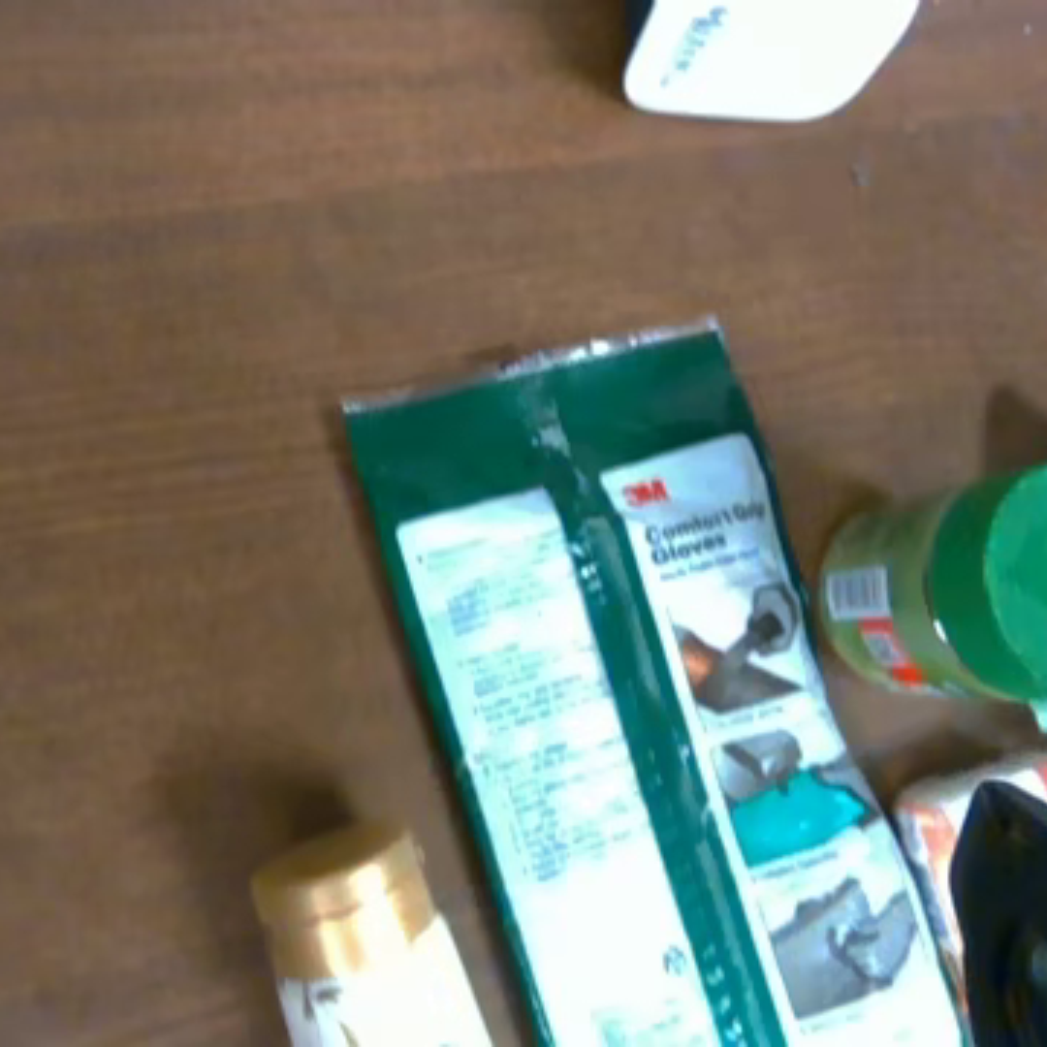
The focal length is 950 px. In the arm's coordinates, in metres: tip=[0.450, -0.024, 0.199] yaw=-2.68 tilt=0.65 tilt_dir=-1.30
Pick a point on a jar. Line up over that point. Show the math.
Jar: pixel (359, 940)
Going straight down, the gripper lands at: (329, 745)
Offset right in the picture ≈ 0.007 m
Offset up in the picture ≈ -0.048 m
Picture right, in the arm's axes = (cos(yaw), sin(yaw)) = (cos(-2.68), sin(-2.68)) = (-0.895, -0.445)
Picture up, in the arm's axes = (-sin(yaw), cos(yaw)) = (0.445, -0.895)
Move = offset right · picture right + offset up · picture up = 0.007 · (-0.895, -0.445) + (-0.048) · (0.445, -0.895) = (-0.028, 0.040) m
Target = tip + move = (0.450, -0.024) + (-0.028, 0.040) = (0.422, 0.016) m
Distance to move = √((-0.028)² + 0.040²) = 0.049 m
Already lined up (within 0.02 m)? 0.049 ≥ 0.02, so no
